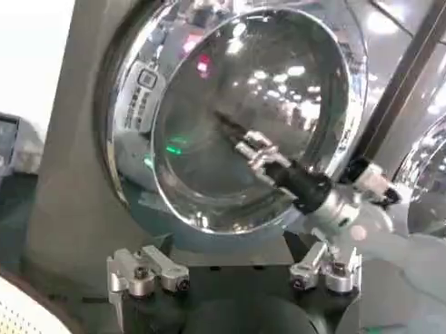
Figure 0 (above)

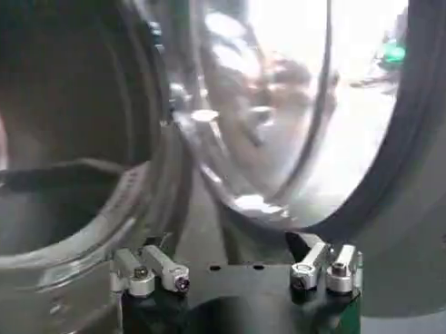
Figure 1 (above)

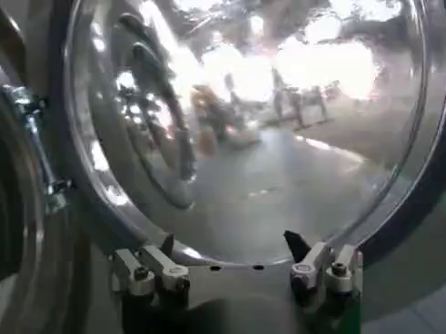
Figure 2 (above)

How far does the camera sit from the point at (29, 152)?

0.392 m.

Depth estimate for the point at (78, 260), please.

About 0.433 m from the camera.

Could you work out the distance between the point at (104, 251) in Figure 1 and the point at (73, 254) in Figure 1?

approx 0.038 m

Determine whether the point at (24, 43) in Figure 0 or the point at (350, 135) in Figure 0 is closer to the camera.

Looks like the point at (350, 135) in Figure 0.

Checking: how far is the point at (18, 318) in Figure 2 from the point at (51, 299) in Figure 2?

roughly 0.052 m

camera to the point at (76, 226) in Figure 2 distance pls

About 0.450 m from the camera.

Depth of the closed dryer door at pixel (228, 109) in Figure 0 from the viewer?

Close to 0.565 m.

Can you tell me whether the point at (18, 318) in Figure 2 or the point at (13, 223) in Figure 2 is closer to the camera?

It looks like the point at (18, 318) in Figure 2 is nearer.

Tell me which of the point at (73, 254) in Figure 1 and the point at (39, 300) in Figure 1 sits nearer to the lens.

The point at (39, 300) in Figure 1 is the nearer one.

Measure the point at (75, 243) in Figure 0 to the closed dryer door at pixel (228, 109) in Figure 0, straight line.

Straight line: 0.387 m.

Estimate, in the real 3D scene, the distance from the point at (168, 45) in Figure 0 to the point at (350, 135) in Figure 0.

They're about 0.426 m apart.

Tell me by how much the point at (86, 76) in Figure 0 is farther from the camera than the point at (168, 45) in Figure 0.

Something like 0.077 m.

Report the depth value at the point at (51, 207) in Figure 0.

Maybe 0.532 m.

